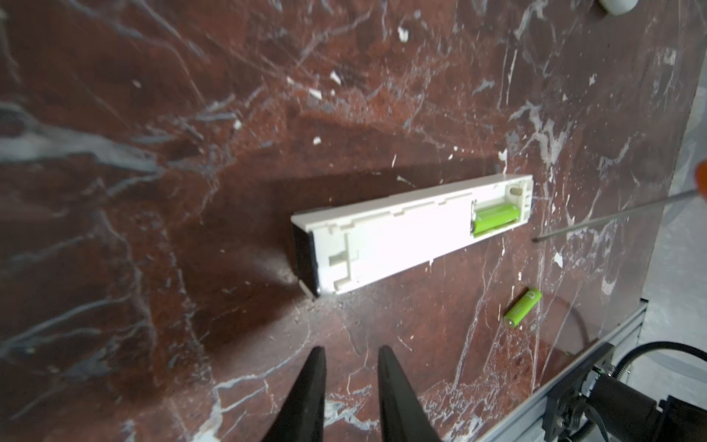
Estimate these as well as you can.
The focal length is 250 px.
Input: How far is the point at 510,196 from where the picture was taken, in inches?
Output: 6.1
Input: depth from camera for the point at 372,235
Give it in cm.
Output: 10.0
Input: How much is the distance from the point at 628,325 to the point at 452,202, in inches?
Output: 23.8
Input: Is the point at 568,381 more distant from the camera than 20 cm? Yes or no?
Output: Yes.
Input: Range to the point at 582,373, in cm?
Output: 33.0
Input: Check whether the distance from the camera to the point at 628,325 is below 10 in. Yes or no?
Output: No.
